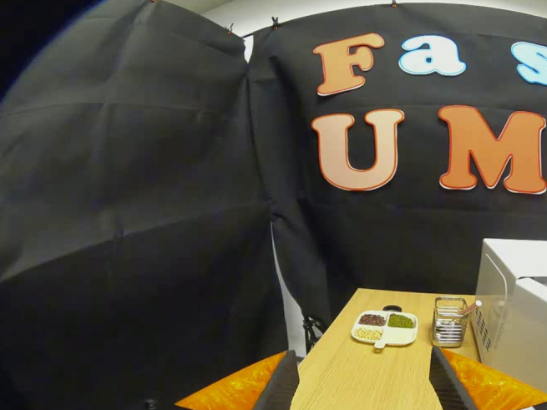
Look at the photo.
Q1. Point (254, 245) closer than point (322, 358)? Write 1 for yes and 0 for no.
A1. 0

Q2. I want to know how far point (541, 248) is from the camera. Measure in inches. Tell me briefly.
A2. About 12.8 in.

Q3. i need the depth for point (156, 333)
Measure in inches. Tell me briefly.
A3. Looks like 24.1 in.

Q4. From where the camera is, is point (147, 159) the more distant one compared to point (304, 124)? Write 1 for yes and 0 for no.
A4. 0

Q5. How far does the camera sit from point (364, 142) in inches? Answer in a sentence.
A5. It's 34.2 in away.

